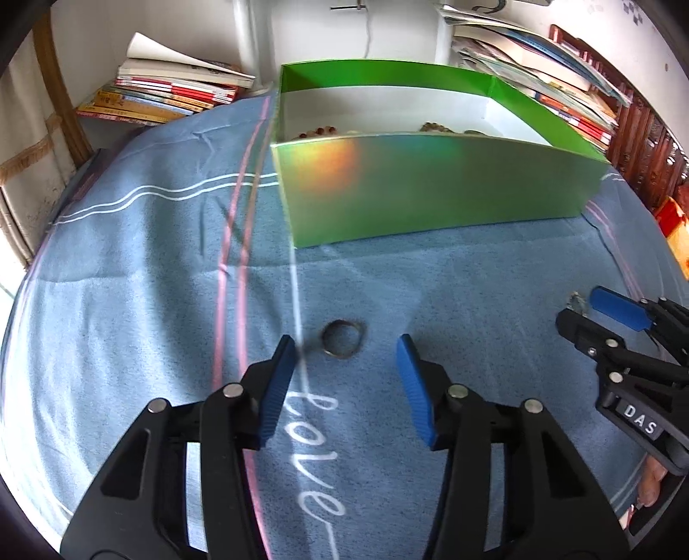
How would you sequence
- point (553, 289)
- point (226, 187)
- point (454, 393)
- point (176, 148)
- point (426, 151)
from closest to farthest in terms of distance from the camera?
point (454, 393) → point (426, 151) → point (553, 289) → point (226, 187) → point (176, 148)

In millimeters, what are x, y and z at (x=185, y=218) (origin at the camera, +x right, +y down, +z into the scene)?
(-128, -45, 183)

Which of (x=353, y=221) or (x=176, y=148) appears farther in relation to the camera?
(x=176, y=148)

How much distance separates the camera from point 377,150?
0.365ft

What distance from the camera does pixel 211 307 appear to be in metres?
0.140

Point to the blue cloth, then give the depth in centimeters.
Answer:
(129, 267), 15.5 centimeters

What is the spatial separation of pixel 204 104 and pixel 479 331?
436 millimetres

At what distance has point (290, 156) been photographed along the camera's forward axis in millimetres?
107

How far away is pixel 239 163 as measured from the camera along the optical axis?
22.0 centimetres

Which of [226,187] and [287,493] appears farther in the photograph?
[226,187]

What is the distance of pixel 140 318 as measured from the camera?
5.23 inches

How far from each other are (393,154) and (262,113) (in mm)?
261

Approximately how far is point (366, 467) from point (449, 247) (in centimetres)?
13.7

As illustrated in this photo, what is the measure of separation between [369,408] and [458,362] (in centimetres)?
5.1

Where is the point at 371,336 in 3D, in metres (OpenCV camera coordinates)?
(0.014, 0.032, 0.132)

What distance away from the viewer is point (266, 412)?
0.074m

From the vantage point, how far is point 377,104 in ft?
0.877

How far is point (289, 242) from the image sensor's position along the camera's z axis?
167 millimetres
